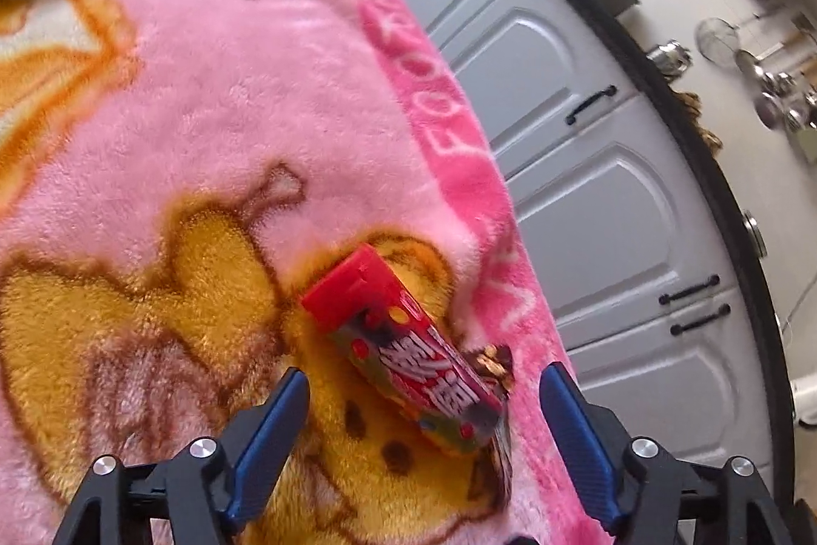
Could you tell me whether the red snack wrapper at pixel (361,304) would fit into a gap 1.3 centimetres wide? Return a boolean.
false
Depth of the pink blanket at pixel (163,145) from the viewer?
About 12.0 centimetres from the camera.
